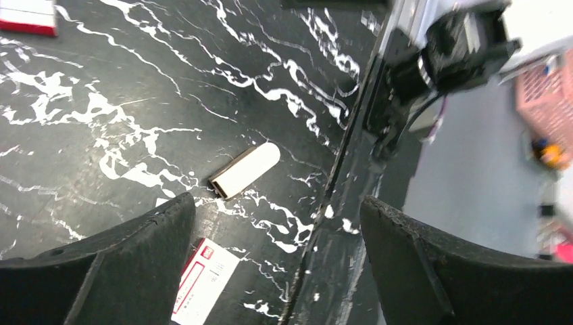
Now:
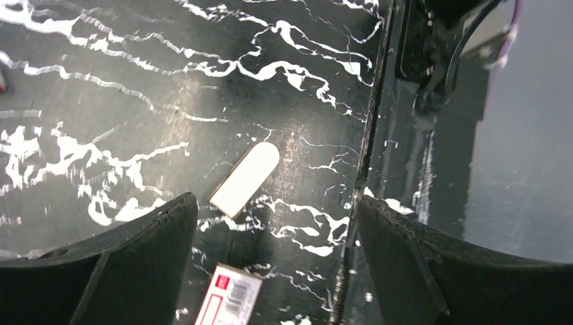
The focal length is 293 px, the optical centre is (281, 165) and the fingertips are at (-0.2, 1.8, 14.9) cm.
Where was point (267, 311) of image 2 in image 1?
[235, 291]
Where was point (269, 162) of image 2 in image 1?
[269, 162]
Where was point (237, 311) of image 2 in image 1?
[214, 282]
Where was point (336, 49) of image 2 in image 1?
[326, 95]
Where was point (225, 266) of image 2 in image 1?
[211, 241]
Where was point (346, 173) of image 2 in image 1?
[316, 190]
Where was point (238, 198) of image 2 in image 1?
[236, 185]
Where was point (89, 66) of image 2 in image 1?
[135, 43]
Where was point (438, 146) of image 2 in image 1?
[383, 187]
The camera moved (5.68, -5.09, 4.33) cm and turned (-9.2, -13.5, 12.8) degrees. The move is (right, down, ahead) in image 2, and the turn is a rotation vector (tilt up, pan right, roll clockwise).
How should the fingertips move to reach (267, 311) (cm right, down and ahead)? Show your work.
Match in image 1: (235, 291)
Lens distortion: small
Without the rotation = (235, 291) rotated by (9.2, 13.5, -12.8) degrees = (327, 238)
Parallax in y = 238 - 311 = -73 px
Pixels from centre = 238 - 165 = 73 px
Depth = (focal length × move down - pixels from centre × move ahead) / parallax = (293 × (-5.09) - 73 × 4.33) / (-73) = (-1491.37 - 316.09) / (-73) = -1807.46 / (-73) = 24.8 cm
Right of the camera = (x - centre x) × depth / focal length = (267 - 281) × 24.8 / 293 = -1.2 cm
Down from the camera = (y - centre y) × depth / focal length = (311 - 165) × 24.8 / 293 = 12.4 cm
Offset = (right, down, depth) - fingertips = (-1.2, 12.4, 24.8) - (-0.2, 1.8, 14.9) = (-1.0, 10.6, 9.9) cm
Between the fingers? no
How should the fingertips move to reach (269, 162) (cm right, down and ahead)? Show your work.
Match in image 1: (269, 162)
Lens distortion: small
Without the rotation = (269, 162) rotated by (9.2, 13.5, -12.8) degrees = (333, 109)
Parallax in x = 333 - 269 = 64 px
Pixels from centre = 333 - 281 = 52 px
Depth = (focal length × move right - pixels from centre × move ahead) / parallax = (293 × 5.68 - 52 × 4.33) / 64 = (1664.24 - 225.16) / 64 = 1439.08 / 64 = 22.5 cm
Right of the camera = (x - centre x) × depth / focal length = (269 - 281) × 22.5 / 293 = -0.9 cm
Down from the camera = (y - centre y) × depth / focal length = (162 - 165) × 22.5 / 293 = -0.2 cm
Offset = (right, down, depth) - fingertips = (-0.9, -0.2, 22.5) - (-0.2, 1.8, 14.9) = (-0.7, -2.0, 7.6) cm
Between the fingers? no
